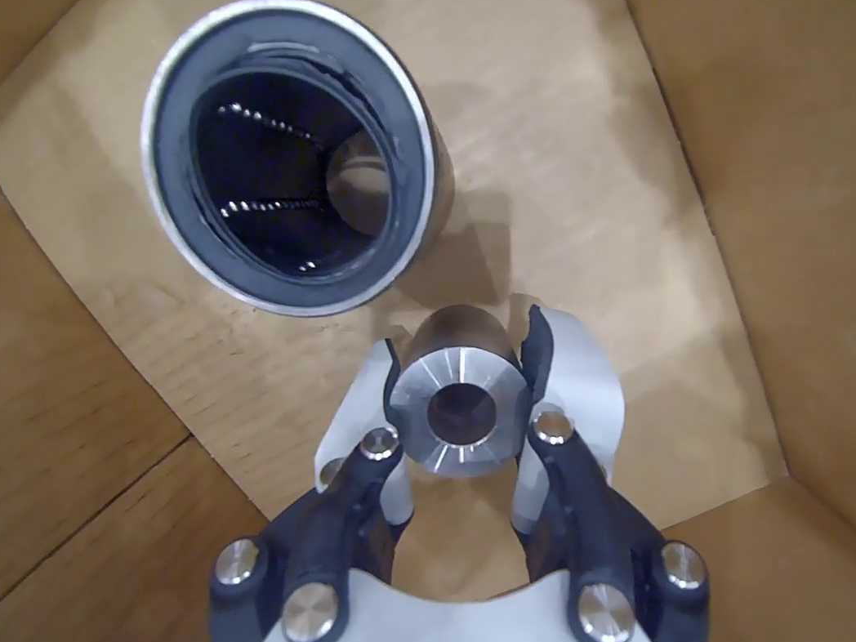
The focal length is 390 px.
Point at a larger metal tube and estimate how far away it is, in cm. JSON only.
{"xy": [287, 154], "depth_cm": 9.3}
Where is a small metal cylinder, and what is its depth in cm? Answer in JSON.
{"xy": [459, 419], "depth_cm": 10.2}
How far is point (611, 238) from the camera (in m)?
0.133
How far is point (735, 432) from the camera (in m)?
0.156
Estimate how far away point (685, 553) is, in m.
0.071
